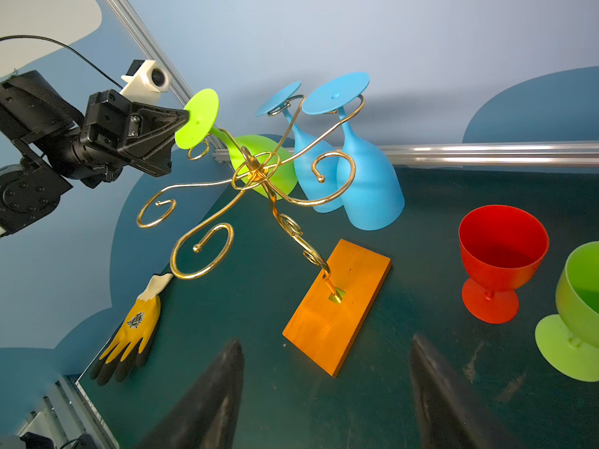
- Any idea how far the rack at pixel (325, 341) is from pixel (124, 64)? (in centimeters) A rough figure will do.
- 86 cm.
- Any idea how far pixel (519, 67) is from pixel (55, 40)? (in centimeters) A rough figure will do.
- 94 cm.
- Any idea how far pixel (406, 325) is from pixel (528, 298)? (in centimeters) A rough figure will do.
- 19 cm.
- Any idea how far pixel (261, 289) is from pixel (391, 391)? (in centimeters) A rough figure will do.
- 33 cm.
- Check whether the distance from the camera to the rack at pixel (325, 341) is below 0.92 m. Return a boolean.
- True
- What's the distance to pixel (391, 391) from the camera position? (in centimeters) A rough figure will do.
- 38 cm.
